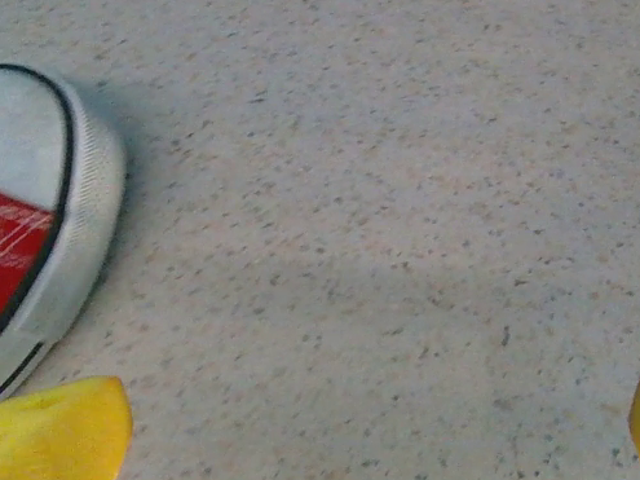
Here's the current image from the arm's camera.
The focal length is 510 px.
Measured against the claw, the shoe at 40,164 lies left.
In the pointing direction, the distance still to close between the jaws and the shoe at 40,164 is 88 mm.
